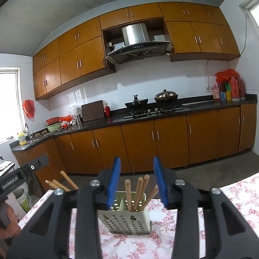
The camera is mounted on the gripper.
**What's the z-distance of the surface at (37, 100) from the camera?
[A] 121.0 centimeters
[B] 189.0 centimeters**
[B]

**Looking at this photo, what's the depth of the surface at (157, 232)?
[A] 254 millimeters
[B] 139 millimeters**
[A]

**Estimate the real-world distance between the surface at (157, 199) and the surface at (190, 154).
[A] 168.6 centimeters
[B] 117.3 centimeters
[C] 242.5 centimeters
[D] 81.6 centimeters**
[B]

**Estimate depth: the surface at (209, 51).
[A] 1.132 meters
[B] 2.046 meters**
[A]

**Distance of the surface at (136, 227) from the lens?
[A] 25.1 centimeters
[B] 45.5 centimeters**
[A]

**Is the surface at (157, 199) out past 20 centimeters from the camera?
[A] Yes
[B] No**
[A]

